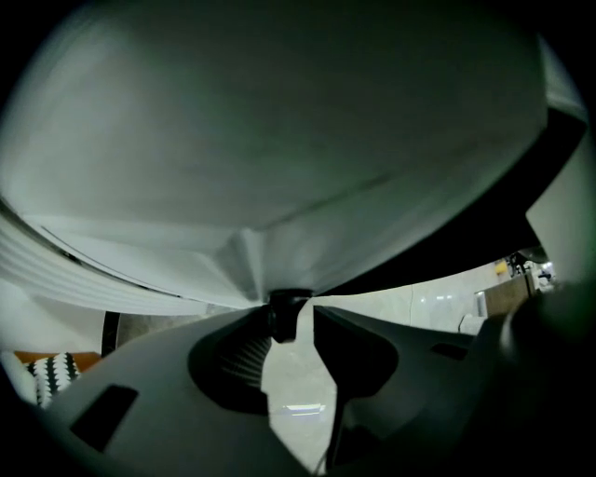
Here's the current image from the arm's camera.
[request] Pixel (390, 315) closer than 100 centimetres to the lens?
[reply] Yes.
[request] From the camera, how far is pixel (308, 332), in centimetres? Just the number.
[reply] 55.3
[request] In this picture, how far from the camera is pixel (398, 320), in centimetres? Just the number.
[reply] 62.7
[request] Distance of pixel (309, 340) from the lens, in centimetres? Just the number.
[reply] 53.4
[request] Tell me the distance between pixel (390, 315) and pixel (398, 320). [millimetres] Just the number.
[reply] 69
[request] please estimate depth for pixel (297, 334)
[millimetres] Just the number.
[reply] 537
